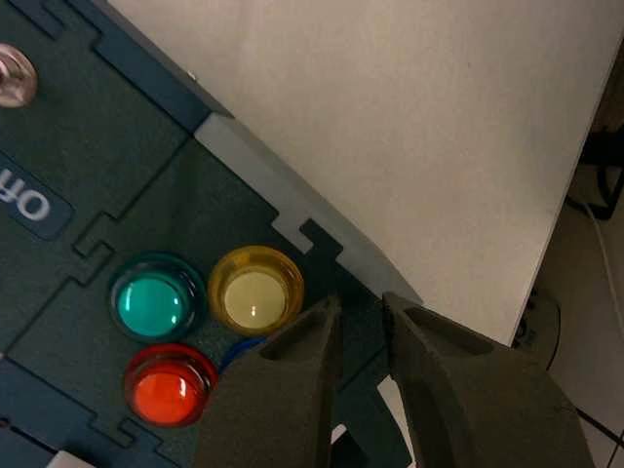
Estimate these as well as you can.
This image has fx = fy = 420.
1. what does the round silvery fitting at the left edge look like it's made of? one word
Metal
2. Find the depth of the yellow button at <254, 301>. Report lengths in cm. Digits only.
14.2
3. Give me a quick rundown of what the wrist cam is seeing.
The camera looks down at a dark green panel with interlocking puzzle-style seams and a cluster of round coloured buttons, including green, yellow and red ones. A plain light grey surface fills much of the upper right, and a round metal fitting sits at the left edge. Two dark gripper fingers come in from the bottom, partly covering a blue item, and some cables show in the dim background on the right.
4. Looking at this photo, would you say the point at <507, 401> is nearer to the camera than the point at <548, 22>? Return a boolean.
true
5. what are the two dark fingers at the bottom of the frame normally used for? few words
Gripping and holding objects
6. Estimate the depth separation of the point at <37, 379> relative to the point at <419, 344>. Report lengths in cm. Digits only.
5.3
